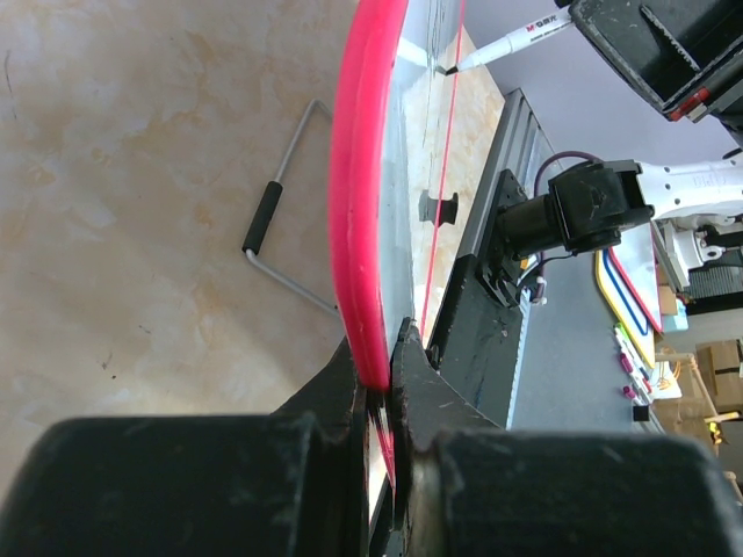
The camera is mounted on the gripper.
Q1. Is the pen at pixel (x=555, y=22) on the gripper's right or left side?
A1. right

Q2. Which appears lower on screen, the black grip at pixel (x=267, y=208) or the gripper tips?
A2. the gripper tips

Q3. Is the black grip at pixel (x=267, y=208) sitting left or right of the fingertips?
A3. left

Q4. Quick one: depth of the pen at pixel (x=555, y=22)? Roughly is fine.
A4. 23cm

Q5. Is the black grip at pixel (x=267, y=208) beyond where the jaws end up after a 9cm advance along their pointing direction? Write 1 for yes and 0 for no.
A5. 1

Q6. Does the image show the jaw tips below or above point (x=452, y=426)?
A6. above

